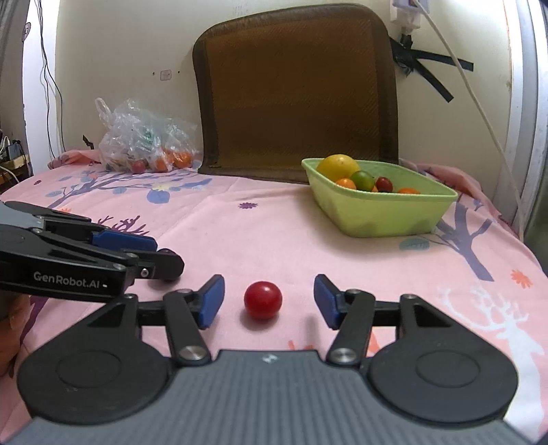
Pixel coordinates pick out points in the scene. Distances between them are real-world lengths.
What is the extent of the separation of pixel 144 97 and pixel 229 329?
1.965 ft

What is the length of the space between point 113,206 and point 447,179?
563 mm

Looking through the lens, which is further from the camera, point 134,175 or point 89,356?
point 134,175

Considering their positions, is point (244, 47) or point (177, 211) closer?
point (177, 211)

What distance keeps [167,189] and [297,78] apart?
0.30m

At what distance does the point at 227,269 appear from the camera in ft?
0.68

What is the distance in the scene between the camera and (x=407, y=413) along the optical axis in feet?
0.11

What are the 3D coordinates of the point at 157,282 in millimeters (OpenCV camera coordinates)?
(-90, 50, 189)

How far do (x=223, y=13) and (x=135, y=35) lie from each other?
0.26 meters

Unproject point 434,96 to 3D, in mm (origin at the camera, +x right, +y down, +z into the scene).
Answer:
(305, -228, 356)

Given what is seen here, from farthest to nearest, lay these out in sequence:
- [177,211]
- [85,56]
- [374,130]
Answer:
1. [85,56]
2. [374,130]
3. [177,211]

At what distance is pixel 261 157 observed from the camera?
489mm

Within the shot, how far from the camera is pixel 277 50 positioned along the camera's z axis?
1.288ft

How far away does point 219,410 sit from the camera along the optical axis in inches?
1.53

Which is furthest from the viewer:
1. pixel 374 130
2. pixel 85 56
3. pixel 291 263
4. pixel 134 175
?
pixel 85 56

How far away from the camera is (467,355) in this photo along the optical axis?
0.04 m

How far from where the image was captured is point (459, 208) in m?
0.30

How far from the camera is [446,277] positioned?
0.19m

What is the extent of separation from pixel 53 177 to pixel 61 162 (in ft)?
0.52

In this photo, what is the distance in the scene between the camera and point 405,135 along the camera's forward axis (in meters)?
0.41

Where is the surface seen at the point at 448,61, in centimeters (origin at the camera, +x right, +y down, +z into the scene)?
(33.0, -29.2, 31.3)

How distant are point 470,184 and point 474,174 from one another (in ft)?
0.22

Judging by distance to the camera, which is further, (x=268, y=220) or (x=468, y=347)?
(x=268, y=220)
